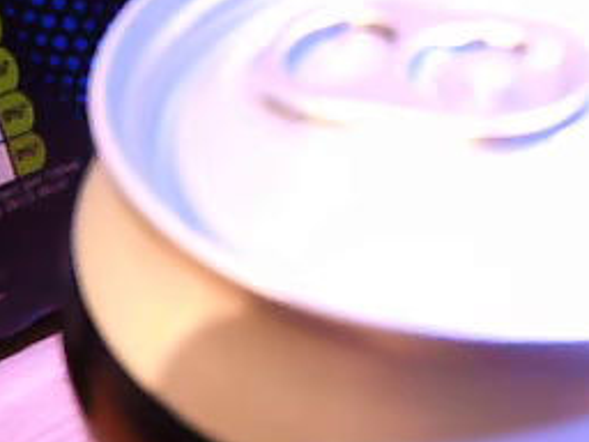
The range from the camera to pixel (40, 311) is 0.205 m.
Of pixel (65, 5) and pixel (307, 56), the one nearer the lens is pixel (307, 56).
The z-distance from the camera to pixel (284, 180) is 0.064 m.
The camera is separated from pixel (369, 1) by 0.079 m.
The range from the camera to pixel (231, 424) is 0.061 m.
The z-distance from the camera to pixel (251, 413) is 0.060 m.
